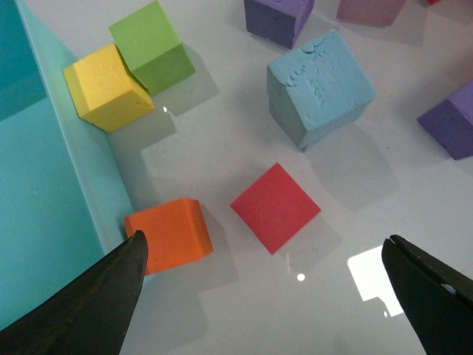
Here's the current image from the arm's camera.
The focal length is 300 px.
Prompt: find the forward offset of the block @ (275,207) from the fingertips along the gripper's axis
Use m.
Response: About 0.14 m, forward only.

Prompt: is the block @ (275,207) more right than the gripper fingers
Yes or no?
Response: Yes.

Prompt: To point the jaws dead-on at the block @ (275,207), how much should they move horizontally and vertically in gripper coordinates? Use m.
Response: Move 0.03 m to the right and 0.08 m down.

